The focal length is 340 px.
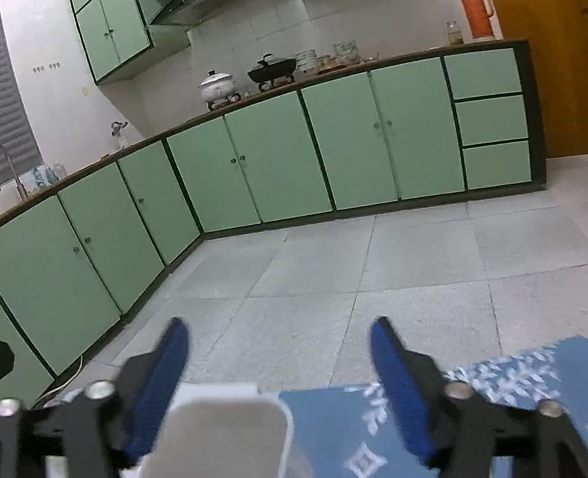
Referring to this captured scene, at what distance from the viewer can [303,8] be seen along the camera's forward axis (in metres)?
1.821

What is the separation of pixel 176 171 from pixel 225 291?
957 millimetres

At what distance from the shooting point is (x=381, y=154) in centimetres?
164.8

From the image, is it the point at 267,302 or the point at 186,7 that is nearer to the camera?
the point at 267,302

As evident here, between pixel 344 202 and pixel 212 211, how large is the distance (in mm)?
863

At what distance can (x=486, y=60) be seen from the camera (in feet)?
4.048

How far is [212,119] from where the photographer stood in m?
1.829

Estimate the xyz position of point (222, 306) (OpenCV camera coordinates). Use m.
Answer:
(-0.314, 0.301, 1.470)

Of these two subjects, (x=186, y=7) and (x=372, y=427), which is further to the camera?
(x=186, y=7)

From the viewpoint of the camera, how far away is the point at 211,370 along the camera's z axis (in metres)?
1.113

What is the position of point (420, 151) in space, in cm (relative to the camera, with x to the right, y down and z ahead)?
(63.1, -43.4, 157.3)

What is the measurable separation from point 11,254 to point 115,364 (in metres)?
0.660

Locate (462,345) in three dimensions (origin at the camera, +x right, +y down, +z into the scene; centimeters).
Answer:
(49.6, 31.0, 87.5)

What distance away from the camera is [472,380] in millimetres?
241

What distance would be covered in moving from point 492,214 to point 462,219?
0.162 meters

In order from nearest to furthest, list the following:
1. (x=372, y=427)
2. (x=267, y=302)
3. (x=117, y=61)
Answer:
(x=372, y=427) → (x=267, y=302) → (x=117, y=61)

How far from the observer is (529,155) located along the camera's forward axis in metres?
1.370

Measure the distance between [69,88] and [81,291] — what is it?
1.521 m

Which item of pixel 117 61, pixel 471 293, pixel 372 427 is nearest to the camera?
pixel 372 427

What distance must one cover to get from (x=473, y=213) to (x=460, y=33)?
89.4 cm

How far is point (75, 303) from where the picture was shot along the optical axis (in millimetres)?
1305

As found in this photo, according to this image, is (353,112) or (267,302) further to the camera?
(353,112)

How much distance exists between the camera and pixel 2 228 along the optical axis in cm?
101.2
